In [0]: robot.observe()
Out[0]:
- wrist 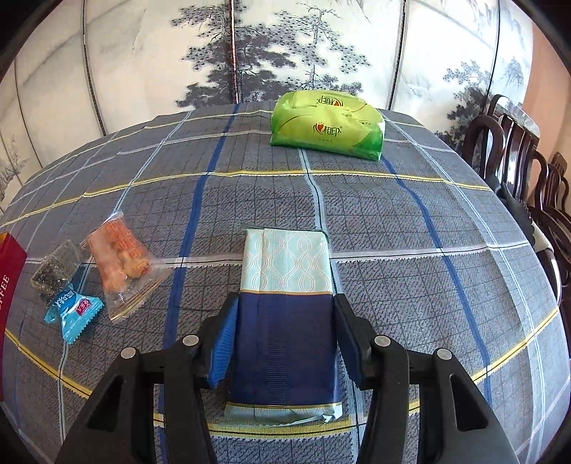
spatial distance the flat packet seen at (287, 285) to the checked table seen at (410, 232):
0.121 m
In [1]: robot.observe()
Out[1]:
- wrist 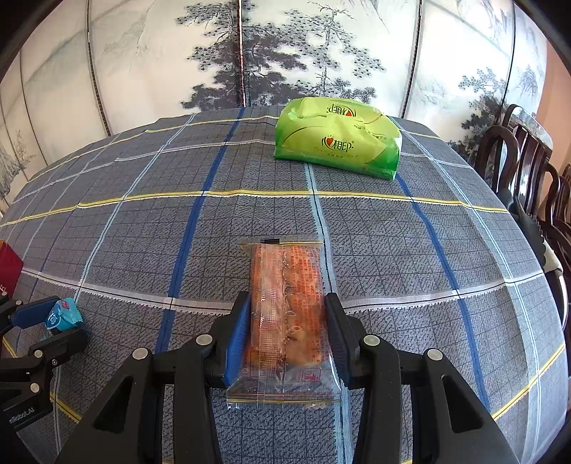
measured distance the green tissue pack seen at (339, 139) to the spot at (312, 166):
0.045 m
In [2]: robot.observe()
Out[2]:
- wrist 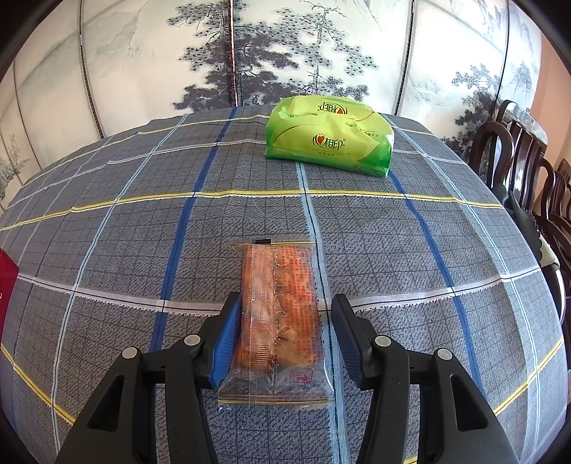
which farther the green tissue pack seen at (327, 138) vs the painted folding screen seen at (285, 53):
the painted folding screen
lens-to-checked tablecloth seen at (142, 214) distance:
0.175 m
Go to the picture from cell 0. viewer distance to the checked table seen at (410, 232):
0.168 m
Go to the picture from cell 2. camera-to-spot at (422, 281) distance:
0.138 m
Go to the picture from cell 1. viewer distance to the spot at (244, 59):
0.393 m
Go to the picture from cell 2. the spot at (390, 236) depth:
0.164 m
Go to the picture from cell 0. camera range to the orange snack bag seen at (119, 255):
0.124 m
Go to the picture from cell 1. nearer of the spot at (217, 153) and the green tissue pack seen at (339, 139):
the green tissue pack seen at (339, 139)
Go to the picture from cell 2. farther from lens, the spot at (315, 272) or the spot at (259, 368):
the spot at (315, 272)
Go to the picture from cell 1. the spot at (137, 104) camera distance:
0.449 m
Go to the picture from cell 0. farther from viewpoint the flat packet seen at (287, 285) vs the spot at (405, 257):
the spot at (405, 257)
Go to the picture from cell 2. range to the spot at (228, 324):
0.087 m
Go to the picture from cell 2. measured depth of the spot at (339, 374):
0.101 m
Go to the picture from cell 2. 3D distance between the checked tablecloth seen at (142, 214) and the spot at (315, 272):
0.165 m
